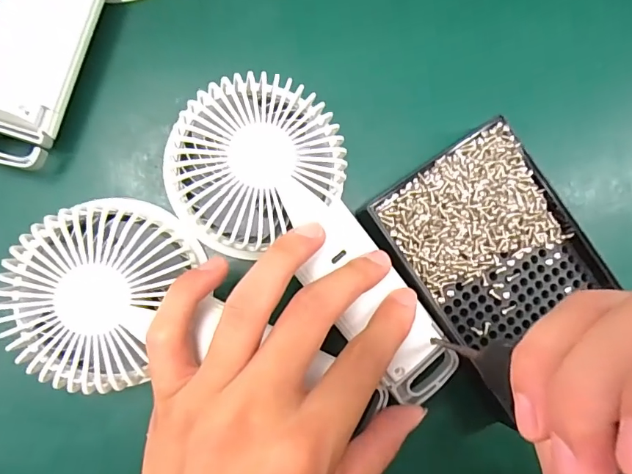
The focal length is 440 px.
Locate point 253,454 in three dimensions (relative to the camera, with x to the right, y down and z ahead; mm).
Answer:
(-21, 74, 150)

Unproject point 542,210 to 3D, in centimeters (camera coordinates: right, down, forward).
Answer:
(12.0, -1.4, 23.5)

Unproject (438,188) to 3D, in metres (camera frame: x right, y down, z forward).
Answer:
(0.062, -0.024, 0.223)

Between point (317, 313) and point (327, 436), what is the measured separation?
4.2 centimetres

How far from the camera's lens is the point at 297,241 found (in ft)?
0.599

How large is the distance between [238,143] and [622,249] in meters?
0.227

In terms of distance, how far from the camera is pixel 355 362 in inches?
6.74

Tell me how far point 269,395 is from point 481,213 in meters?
0.140

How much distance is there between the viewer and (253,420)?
154mm

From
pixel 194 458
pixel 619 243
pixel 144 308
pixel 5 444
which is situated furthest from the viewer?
pixel 619 243

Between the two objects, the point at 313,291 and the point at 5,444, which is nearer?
the point at 313,291

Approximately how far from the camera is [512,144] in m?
0.230

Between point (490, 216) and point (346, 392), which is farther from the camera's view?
point (490, 216)

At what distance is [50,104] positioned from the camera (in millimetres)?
204

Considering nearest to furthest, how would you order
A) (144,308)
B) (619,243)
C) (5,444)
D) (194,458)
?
1. (194,458)
2. (144,308)
3. (5,444)
4. (619,243)

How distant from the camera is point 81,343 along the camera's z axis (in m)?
0.181

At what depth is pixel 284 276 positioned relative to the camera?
0.175 metres

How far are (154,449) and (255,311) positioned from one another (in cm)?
7.3

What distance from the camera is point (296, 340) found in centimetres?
16.4

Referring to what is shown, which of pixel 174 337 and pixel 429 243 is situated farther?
pixel 429 243

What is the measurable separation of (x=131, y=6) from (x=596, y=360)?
25.6 centimetres

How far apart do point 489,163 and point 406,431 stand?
0.454 ft

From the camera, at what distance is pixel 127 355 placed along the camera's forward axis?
0.185 metres
